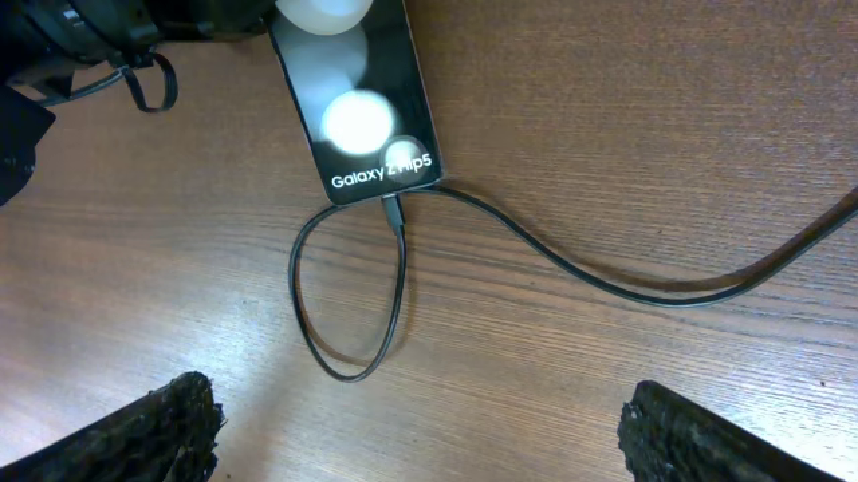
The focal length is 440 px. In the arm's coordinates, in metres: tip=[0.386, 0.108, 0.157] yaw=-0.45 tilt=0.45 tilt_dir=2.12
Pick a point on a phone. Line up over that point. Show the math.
Phone: pixel (343, 46)
Going straight down, the gripper lands at: (536, 250)
Offset right in the picture ≈ -0.103 m
Offset up in the picture ≈ 0.110 m
Picture right, in the arm's axes = (cos(yaw), sin(yaw)) = (cos(-0.45), sin(-0.45)) = (0.900, -0.435)
Picture up, in the arm's axes = (-sin(yaw), cos(yaw)) = (0.435, 0.900)
Move = offset right × picture right + offset up × picture up = -0.103 × (0.900, -0.435) + 0.110 × (0.435, 0.900) = (-0.045, 0.144) m
New position = tip + move = (0.386, 0.108) + (-0.045, 0.144) = (0.341, 0.252) m
Distance to move = √((-0.045)² + 0.144²) = 0.151 m
Lined up before moving (within 0.02 m)? 0.151 ≥ 0.02, so no
